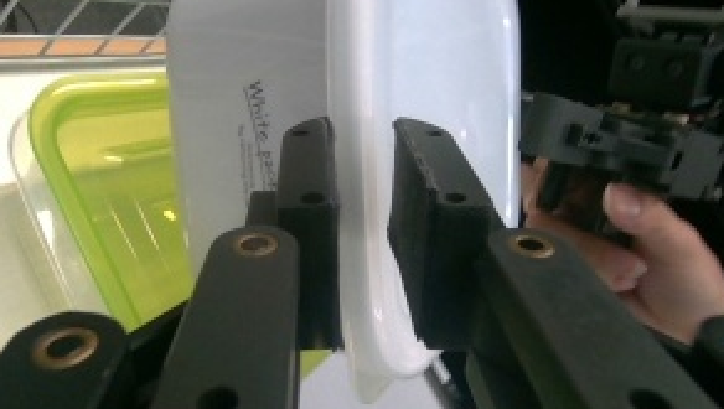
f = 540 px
The surface at <564, 30> vs the surface at <467, 330>: is the first one nearer the camera? Return a boolean.
Answer: False
what is distance of the surface at <608, 28> to the camera
Answer: 1.11 m
Give the 3D distance separating the surface at <90, 241> and the surface at <467, 330>.
Answer: 0.10 m
Quick one: depth of the surface at <90, 241>?
Answer: 0.14 m
Judging from the image, how far is the surface at <452, 335> from the surface at <88, 239>?
Answer: 0.10 m
Work out how much farther the surface at <88, 239> lies from the camera than the surface at <454, 221> does.
Answer: 0.06 m
Estimate the camera's range to the surface at <452, 335>.
Answer: 0.09 m
